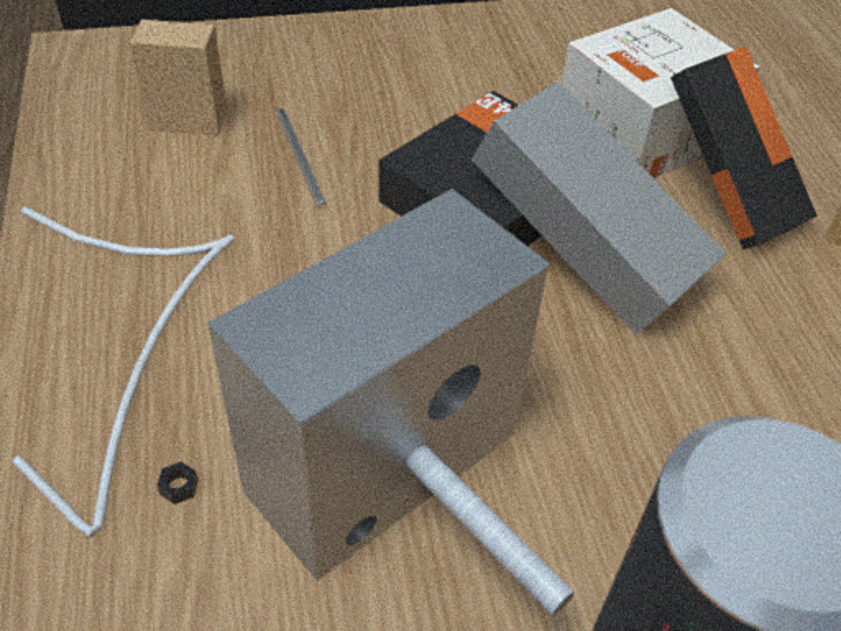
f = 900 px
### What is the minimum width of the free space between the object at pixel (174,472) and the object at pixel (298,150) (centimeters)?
roughly 15 cm

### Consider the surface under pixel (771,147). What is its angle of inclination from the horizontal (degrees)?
roughly 38°

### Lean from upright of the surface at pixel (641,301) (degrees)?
roughly 0°

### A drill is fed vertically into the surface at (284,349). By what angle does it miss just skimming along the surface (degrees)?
roughly 90°

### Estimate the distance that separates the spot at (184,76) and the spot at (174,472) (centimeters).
roughly 21 cm

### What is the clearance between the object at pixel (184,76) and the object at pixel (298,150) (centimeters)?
roughly 3 cm

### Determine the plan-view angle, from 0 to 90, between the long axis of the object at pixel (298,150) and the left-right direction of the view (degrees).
roughly 70°

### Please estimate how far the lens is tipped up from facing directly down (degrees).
roughly 42°

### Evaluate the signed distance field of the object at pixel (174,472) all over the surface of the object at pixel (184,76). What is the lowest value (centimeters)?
roughly 21 cm

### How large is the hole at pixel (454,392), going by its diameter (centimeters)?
roughly 2 cm

